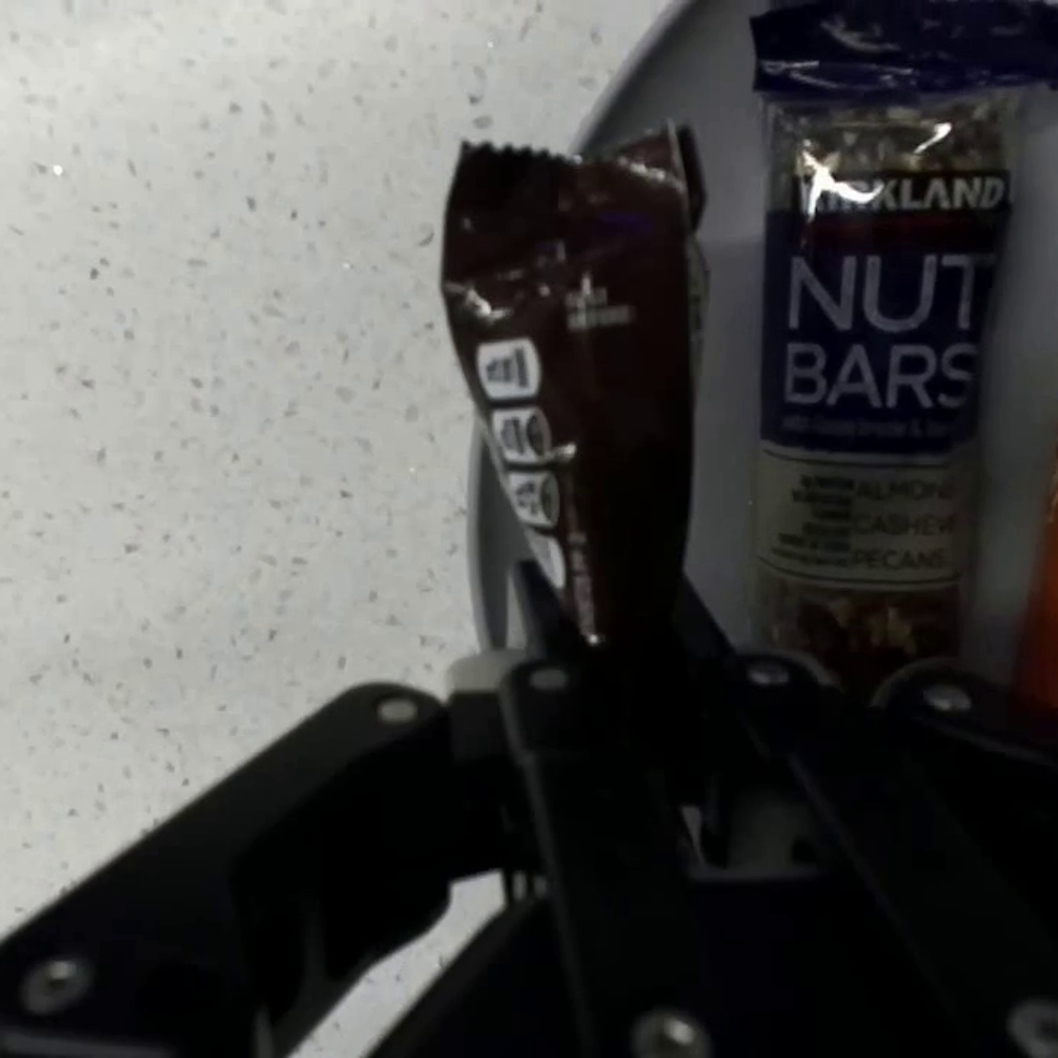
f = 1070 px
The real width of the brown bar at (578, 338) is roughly 27 millimeters.
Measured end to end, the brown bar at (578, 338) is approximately 54 millimeters.
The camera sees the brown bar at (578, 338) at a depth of 126 millimeters.
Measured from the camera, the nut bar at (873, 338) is 174 millimeters away.
